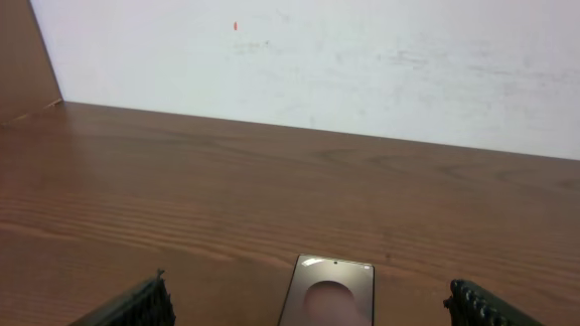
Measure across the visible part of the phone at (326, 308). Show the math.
Physical size ~ 7.8 cm
Edges: (283, 308), (372, 309)
Apparent size = sqrt((372 - 283)**2 + (309 - 308)**2) = 89 px
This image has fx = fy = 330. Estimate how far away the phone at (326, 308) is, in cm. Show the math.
Depth = focal length * physical size / apparent size = 330 * 7.8 / 89 = 28.9 cm
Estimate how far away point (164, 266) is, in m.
0.311
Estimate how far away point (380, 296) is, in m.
0.301
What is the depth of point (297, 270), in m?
0.320
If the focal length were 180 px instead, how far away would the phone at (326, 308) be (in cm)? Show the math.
Depth = focal length * physical size / apparent size = 180 * 7.8 / 89 = 15.8 cm
